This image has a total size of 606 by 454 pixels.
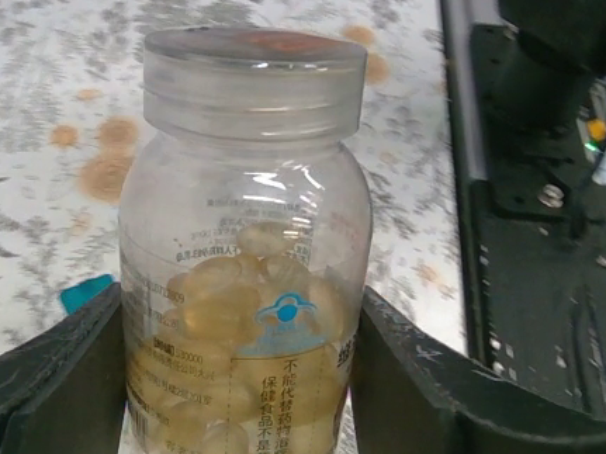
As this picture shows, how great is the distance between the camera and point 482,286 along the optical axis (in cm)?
38.3

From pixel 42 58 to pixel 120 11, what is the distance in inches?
3.29

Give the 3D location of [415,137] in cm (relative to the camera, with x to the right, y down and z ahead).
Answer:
(8.1, -6.6, 45.4)

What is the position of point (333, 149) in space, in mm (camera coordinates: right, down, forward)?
(5, -13, 103)

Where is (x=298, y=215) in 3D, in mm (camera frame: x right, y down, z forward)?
(-1, -2, 100)

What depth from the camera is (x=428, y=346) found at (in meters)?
0.105

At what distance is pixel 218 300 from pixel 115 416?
0.039m

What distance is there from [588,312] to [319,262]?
0.321 m

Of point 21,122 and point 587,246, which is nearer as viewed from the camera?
point 587,246

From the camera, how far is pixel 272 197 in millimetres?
98

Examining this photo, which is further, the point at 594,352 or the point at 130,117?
the point at 130,117

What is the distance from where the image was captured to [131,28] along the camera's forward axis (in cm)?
50.5

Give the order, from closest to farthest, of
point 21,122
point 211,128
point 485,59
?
1. point 211,128
2. point 21,122
3. point 485,59

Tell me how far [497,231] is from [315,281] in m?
0.325

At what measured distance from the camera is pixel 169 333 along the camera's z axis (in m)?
0.107

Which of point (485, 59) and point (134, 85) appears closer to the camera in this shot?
point (134, 85)

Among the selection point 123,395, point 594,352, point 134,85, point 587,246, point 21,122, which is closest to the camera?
point 123,395

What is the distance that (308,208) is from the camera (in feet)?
0.331

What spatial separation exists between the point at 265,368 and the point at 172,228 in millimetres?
31

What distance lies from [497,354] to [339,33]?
0.301 meters

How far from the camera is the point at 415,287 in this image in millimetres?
379

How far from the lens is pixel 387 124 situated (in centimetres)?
45.9

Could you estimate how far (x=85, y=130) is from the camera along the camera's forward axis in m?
0.433
